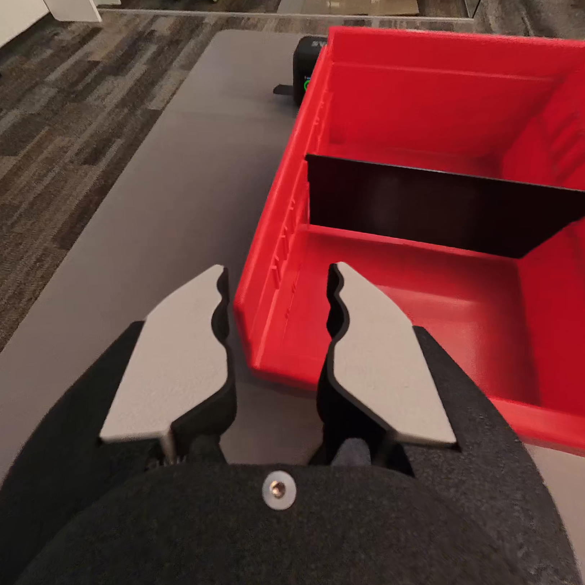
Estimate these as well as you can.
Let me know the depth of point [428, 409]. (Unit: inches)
Roughly 2.7 in
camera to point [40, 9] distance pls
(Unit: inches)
Roughly 83.2 in
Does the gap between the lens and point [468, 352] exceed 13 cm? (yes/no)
Yes
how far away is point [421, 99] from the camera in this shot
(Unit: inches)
Roughly 11.1 in
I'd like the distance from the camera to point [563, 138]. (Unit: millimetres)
Roughly 236 mm
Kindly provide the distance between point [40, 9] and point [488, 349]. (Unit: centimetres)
Roughly 358.9 cm
